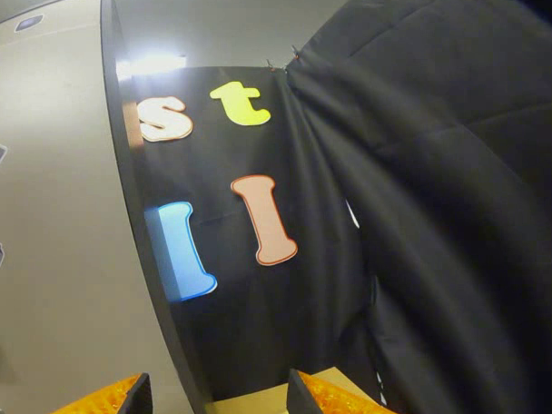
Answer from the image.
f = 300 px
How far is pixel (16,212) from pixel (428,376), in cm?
111.0 cm
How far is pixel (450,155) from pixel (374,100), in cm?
31.3 cm
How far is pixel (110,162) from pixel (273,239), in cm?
65.4 cm
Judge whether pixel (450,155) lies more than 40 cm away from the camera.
yes
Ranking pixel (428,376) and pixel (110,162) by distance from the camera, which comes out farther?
pixel (428,376)
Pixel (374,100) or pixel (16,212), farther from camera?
pixel (374,100)
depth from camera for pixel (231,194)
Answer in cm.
87.2 cm
